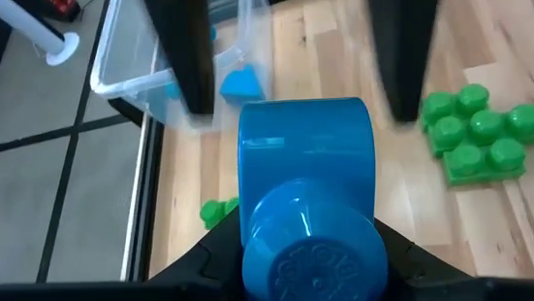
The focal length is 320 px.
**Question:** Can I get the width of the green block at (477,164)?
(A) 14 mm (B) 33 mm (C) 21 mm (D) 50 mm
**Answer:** (B) 33 mm

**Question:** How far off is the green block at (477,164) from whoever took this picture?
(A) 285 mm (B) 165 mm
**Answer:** (A) 285 mm

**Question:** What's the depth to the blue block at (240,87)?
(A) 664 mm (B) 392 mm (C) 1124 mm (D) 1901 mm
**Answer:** (B) 392 mm

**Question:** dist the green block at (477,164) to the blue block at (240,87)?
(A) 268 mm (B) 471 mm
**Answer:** (A) 268 mm

